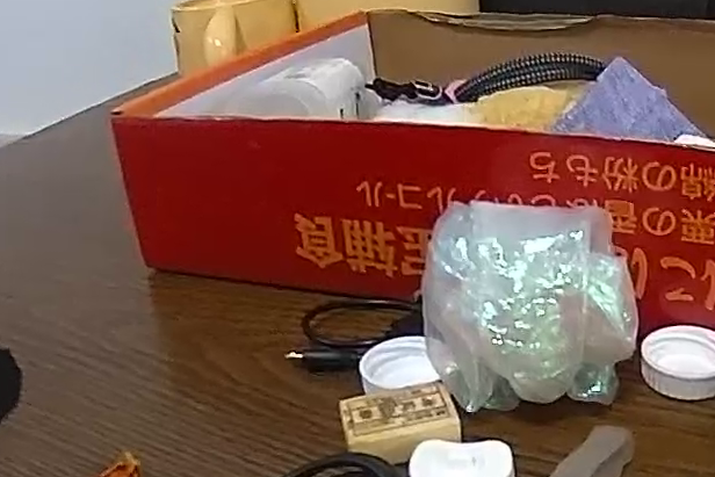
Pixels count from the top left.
<question>To put the shiny plastic bag seen at (532,309) dead centre, is aiming the camera a bit more to the right the correct fix?
1: no 2: yes</question>
<answer>2</answer>
<question>Sorting detections by x descending, would the shiny plastic bag seen at (532,309) come after or before an object sitting exactly at the image centre?
1: after 2: before</question>
<answer>2</answer>
